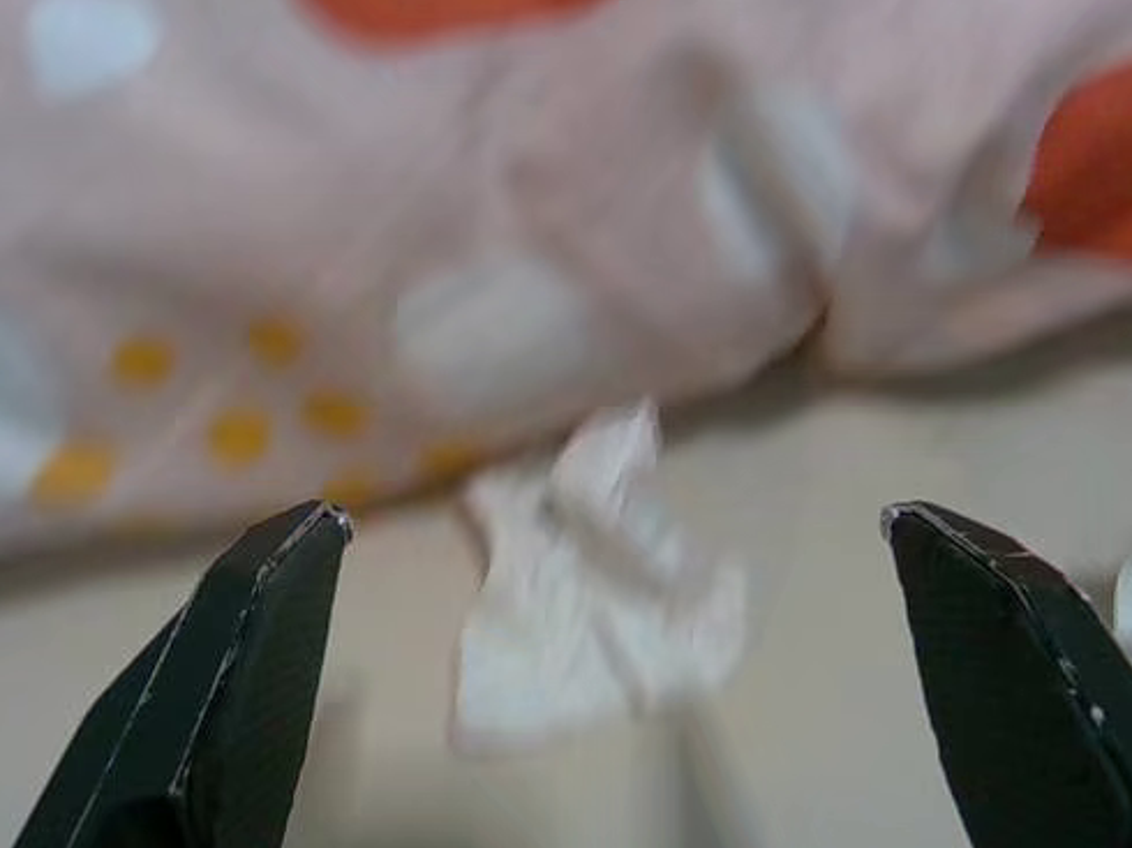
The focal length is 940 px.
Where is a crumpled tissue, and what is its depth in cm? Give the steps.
Pixel: (592, 590)
Edge pixels: (544, 466), (617, 716)
Span in the image = √((617 - 544)² + (716 - 466)²) = 260 px
Real span ≈ 6.0 cm
Depth = focal length × real span / span in the image = 940 × 6.0 / 260 = 21.7 cm
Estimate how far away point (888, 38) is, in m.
0.184
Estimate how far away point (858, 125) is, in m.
0.185
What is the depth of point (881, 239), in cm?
19.5
